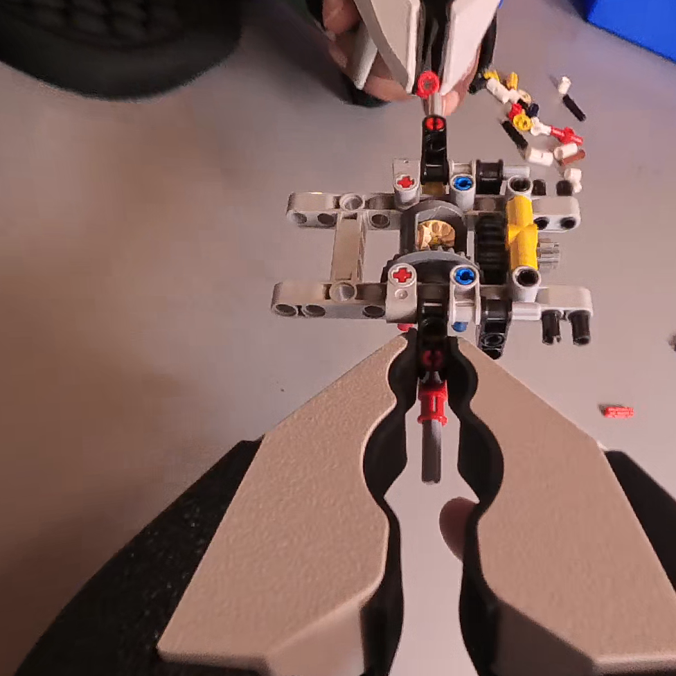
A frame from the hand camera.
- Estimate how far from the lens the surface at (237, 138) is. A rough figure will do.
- Approx. 30cm
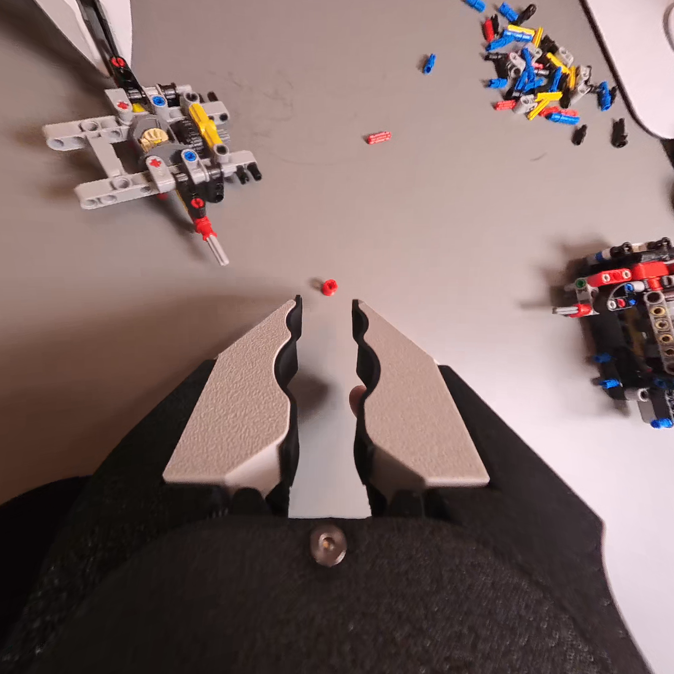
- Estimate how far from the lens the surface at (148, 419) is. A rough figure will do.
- Approx. 7cm
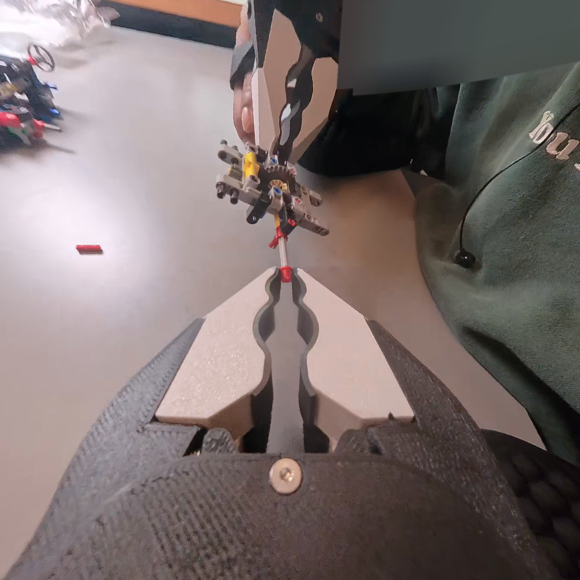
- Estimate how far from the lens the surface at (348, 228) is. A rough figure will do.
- Approx. 27cm
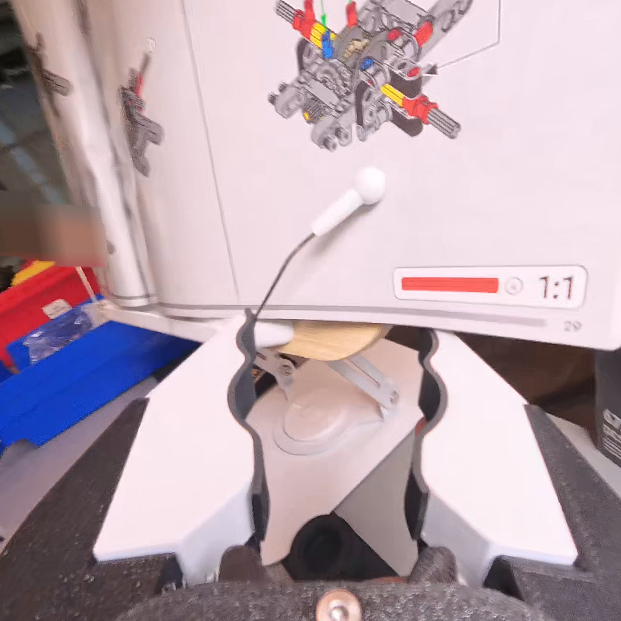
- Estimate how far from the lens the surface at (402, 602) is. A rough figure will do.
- Approx. 5cm
